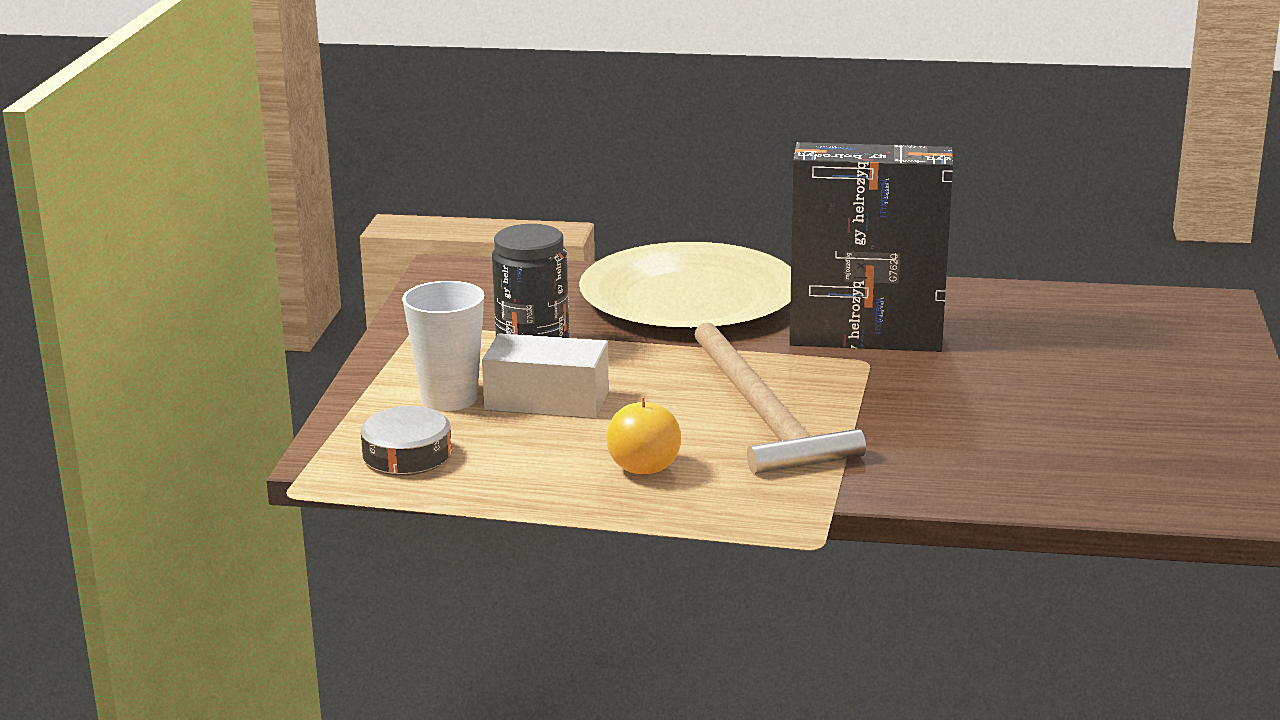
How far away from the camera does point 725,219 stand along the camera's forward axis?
5018mm

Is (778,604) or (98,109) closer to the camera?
(98,109)

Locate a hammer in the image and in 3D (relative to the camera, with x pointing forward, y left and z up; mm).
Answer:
(776, 416), at (1871, -132, -55)

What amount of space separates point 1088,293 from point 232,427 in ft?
3.263

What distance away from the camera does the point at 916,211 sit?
1.994 m

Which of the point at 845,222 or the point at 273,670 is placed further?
the point at 273,670

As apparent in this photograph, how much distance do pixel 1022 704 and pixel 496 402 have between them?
4.729 feet

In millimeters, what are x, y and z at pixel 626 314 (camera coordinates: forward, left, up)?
(2122, 15, 50)

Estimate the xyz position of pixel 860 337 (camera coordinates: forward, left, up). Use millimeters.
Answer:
(2062, -235, 24)

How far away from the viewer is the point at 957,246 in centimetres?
482.8

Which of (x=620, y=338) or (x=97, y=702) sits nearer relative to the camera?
(x=97, y=702)

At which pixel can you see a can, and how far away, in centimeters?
(406,440), 180.9 centimeters

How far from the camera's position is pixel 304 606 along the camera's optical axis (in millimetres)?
2559

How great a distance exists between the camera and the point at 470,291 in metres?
1.948

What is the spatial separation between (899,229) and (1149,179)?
11.328 feet

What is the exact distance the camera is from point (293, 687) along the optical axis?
2.530 meters

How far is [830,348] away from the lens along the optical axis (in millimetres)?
2069

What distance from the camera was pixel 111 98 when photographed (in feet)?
6.119

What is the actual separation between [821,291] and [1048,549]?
432mm
